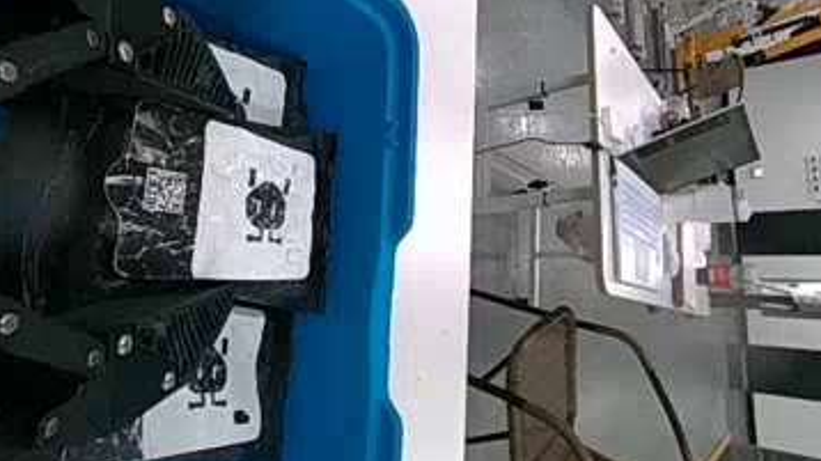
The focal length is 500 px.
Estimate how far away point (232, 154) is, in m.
0.20
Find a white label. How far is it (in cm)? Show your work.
Pixel: (253, 241)
Endpoints: (249, 277), (264, 140)
Size in the image = √((264 - 249)² + (277 - 140)²) = 138 px
Actual size ≈ 5.7 cm
Depth = focal length · actual size / size in the image = 500 · 5.7 / 138 = 20.7 cm
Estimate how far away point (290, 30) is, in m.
0.26
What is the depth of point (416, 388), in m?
0.36
